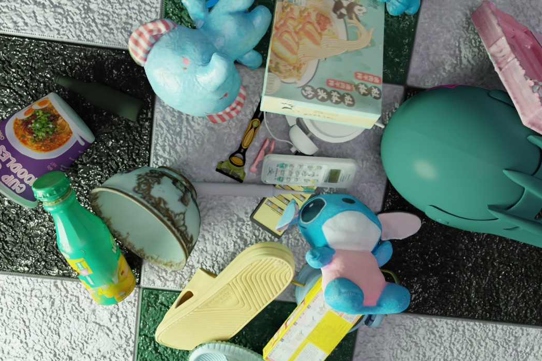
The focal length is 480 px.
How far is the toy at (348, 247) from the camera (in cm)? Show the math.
Edge pixels: (276, 226), (420, 226)
Actual size ≈ 19.8 cm
Size in the image = 420 - 276 = 144 px
Distance from the camera = focal length · actual size / size in the image = 480 · 19.8 / 144 = 66.0 cm
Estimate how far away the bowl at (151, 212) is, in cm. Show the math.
Edge pixels: (92, 209), (199, 210)
Actual size ≈ 14.8 cm
Size in the image = √((199 - 92)² + (210 - 209)²) = 107 px
Distance from the camera = focal length · actual size / size in the image = 480 · 14.8 / 107 = 66.4 cm
